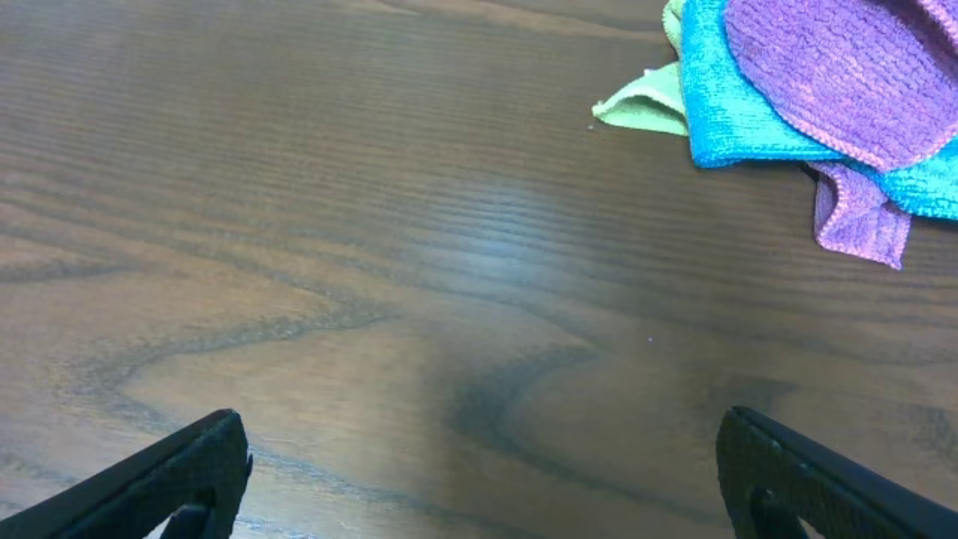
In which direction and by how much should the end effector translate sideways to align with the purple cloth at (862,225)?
My estimate is 17.2 cm right.
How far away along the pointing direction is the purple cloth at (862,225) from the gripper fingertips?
The purple cloth at (862,225): 13.2 cm.
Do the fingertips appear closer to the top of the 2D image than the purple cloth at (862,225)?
No.
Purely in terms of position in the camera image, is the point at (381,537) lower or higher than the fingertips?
In the camera image, the point at (381,537) appears lower than the fingertips.
